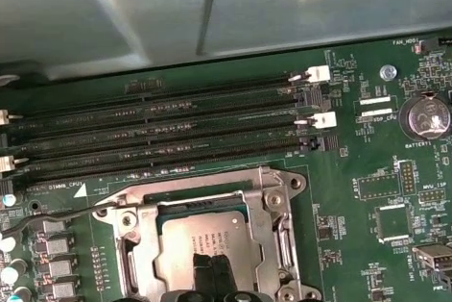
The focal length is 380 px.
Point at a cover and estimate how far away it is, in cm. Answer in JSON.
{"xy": [271, 217], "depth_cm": 17.6}
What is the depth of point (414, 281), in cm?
18.4
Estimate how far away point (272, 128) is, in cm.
18.0
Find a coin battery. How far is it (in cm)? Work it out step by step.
Location: (423, 116)
Endpoints: (402, 128), (449, 107)
Apparent span = sqrt((449 - 402)^2 + (128 - 107)^2) = 51 px
Physical span: about 2.3 cm
Distance = focal length * physical span / apparent span = 380 * 2.3 / 51 = 17.1 cm
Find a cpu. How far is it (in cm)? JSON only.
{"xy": [194, 235], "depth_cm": 17.4}
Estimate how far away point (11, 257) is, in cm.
18.1
